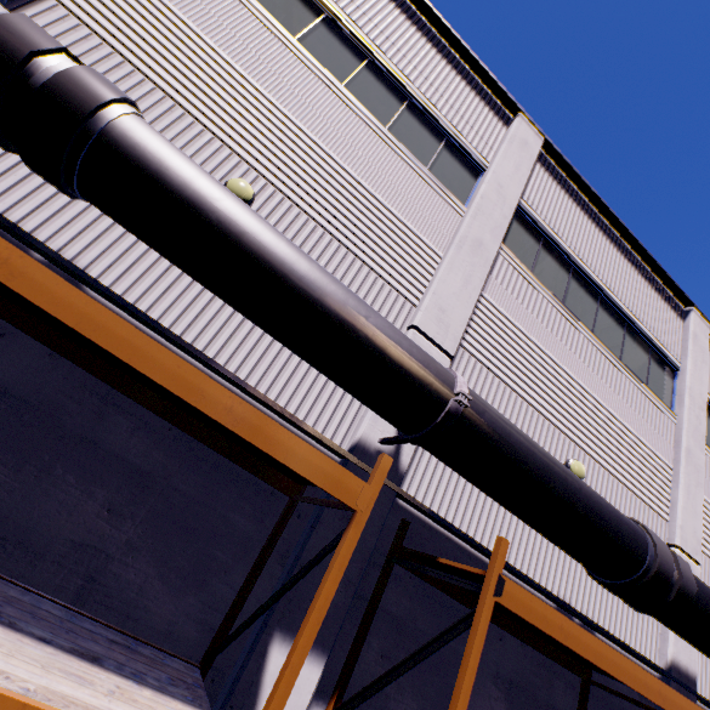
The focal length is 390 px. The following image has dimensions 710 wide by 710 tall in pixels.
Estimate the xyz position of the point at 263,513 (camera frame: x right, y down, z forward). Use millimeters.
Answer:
(-1172, 2045, 4918)

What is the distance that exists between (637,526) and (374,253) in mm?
6157

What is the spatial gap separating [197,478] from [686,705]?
22.2 ft

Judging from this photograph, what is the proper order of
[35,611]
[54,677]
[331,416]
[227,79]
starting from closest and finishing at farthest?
[54,677] < [35,611] < [331,416] < [227,79]

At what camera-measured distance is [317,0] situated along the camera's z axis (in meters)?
7.95

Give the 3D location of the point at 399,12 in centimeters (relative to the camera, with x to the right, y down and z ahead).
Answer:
(102, -786, 911)

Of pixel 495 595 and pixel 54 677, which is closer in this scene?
pixel 54 677

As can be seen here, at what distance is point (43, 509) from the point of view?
3.89 m

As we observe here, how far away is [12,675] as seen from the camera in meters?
2.38

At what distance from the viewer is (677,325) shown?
11.9 m

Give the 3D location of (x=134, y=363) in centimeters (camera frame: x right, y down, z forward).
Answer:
(-169, 7, 293)

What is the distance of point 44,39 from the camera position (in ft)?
11.6

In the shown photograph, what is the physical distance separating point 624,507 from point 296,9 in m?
12.3

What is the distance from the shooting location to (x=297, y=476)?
4625 mm

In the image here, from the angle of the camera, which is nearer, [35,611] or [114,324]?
[114,324]

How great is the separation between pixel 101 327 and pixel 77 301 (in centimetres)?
25

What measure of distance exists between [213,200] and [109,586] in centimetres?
418

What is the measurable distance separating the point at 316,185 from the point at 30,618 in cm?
654

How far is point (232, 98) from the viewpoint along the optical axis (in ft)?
20.7

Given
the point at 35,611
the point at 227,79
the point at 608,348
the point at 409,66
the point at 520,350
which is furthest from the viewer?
the point at 608,348

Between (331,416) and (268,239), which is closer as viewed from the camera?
(268,239)

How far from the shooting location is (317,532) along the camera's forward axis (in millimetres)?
4979

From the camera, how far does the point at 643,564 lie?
5822mm
